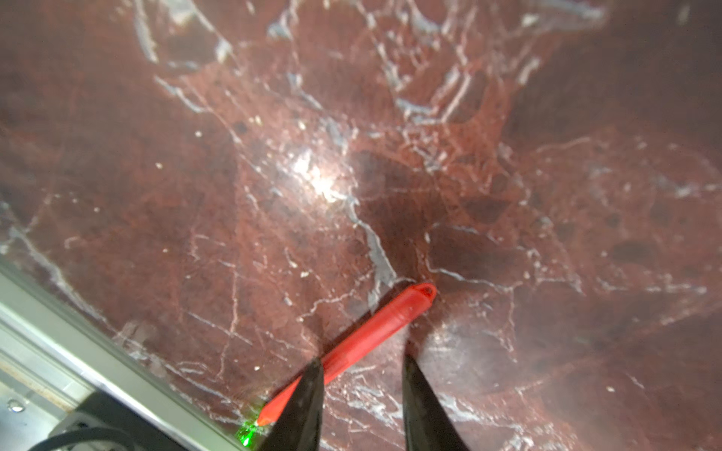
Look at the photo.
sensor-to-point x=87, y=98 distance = 7.1 centimetres
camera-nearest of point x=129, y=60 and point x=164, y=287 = Point x=129, y=60
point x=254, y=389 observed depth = 11.8 centimetres
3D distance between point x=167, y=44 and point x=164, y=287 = 8.0 centimetres
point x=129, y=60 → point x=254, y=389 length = 12.4 centimetres
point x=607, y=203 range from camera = 6.0 centimetres
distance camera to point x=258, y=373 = 11.2 centimetres
